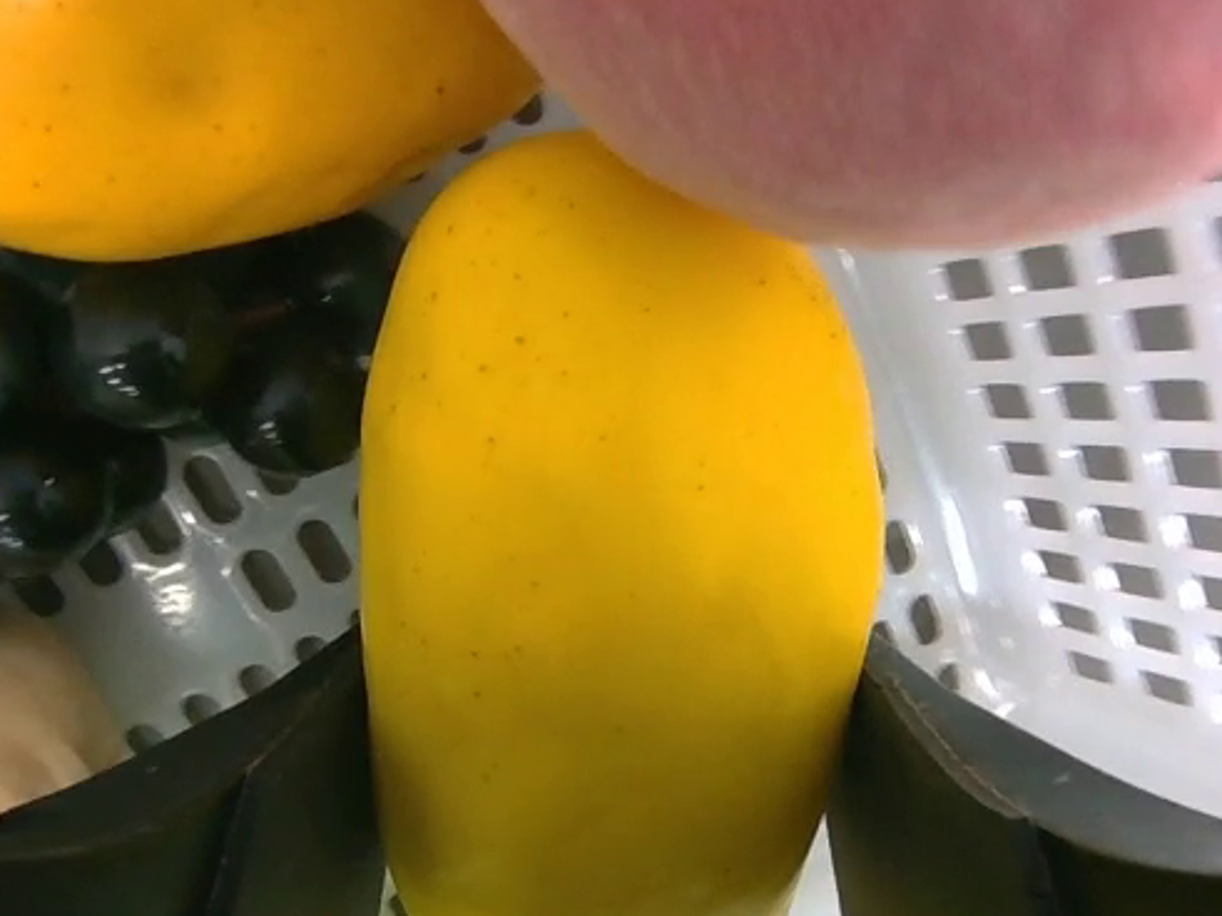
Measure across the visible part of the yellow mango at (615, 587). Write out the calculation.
Physical size ≈ 5.6 cm
Opposite edges: (362, 587), (879, 587)
Size in pixels = 879 - 362 = 517 px
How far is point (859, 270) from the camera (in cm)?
16.8
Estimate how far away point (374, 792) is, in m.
0.12
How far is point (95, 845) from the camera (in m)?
0.06
